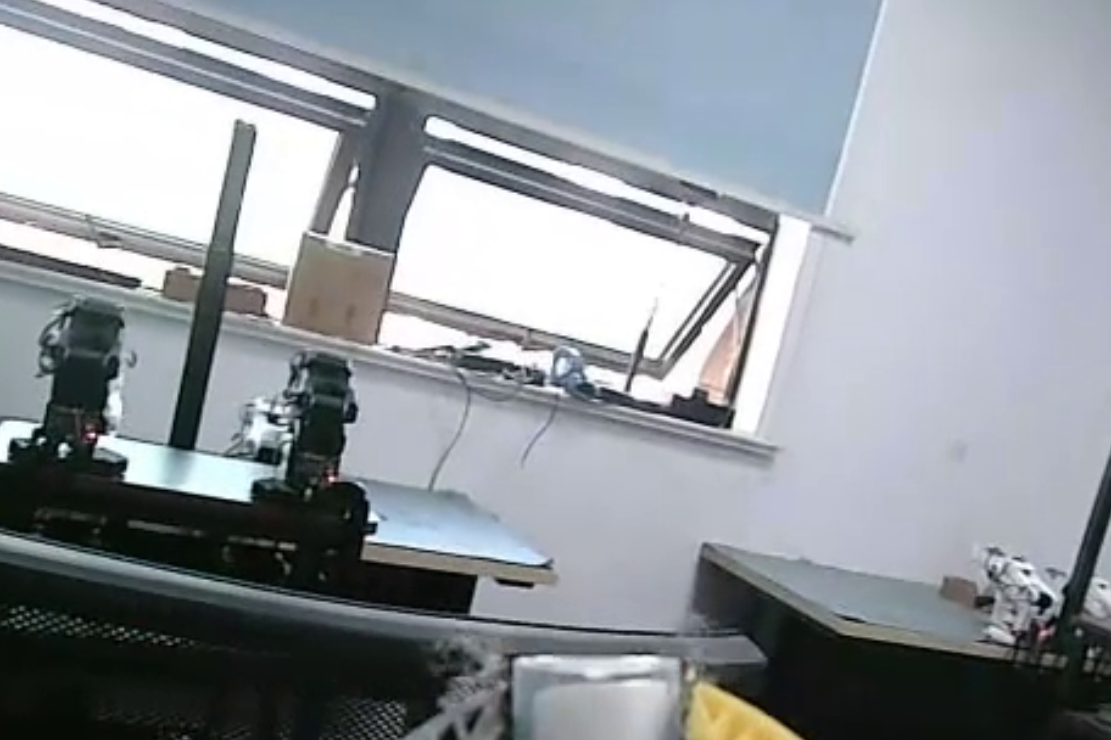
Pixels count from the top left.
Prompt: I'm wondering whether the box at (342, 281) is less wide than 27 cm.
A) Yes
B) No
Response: A

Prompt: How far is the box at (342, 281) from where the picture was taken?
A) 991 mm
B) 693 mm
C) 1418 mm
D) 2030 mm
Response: D

